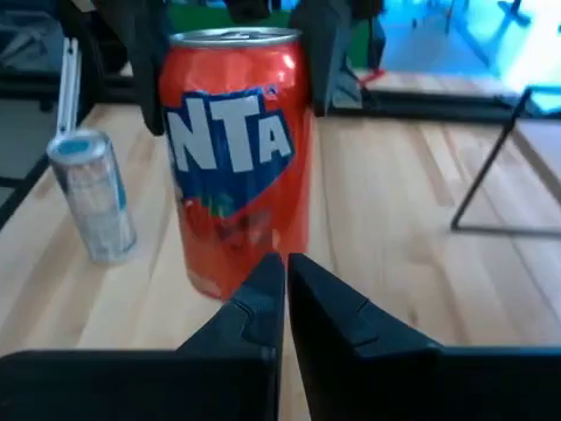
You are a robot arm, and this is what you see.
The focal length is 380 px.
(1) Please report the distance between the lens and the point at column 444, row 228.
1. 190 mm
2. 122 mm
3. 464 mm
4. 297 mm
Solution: 3.
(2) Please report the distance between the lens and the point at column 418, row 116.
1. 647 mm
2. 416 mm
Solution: 1.
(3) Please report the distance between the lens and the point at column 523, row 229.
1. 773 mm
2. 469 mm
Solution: 2.
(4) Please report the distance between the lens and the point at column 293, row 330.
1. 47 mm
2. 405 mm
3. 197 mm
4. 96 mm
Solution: 4.
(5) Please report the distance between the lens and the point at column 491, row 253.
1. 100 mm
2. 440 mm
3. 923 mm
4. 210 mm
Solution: 2.
